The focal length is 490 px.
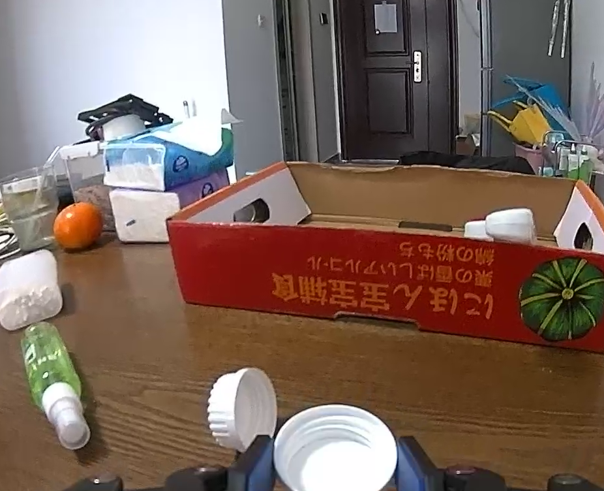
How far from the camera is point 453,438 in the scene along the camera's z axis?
0.220 metres

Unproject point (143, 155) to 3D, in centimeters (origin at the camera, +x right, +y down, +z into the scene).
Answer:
(-17.7, -10.5, 52.2)

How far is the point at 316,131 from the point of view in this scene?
4172 millimetres

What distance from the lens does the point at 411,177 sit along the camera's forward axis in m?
0.513

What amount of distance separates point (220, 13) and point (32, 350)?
2.777 meters

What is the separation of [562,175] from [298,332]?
1.817 m

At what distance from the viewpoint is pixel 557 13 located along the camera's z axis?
94.90 inches

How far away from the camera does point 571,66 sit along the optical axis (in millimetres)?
2490

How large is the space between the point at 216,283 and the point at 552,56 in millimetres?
2941

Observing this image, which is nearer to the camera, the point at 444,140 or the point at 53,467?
the point at 53,467

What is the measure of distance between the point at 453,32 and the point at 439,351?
465.6 cm

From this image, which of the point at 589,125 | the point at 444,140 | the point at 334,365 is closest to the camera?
the point at 334,365

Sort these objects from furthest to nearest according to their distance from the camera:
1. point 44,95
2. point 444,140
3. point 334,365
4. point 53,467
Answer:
point 444,140 → point 44,95 → point 334,365 → point 53,467

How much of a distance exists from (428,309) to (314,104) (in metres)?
4.043

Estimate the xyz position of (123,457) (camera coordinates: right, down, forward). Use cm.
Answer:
(-9.6, 10.7, 22.6)

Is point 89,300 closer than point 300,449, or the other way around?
point 300,449

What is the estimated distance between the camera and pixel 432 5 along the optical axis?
4.171 m

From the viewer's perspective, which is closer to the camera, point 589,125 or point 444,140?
point 589,125

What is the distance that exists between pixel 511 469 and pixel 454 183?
35.2cm

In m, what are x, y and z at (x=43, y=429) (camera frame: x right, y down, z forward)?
(-0.161, 0.104, 0.251)

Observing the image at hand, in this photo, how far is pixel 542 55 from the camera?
8.388 ft

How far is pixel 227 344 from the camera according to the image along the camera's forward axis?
326 mm

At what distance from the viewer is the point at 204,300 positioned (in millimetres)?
382
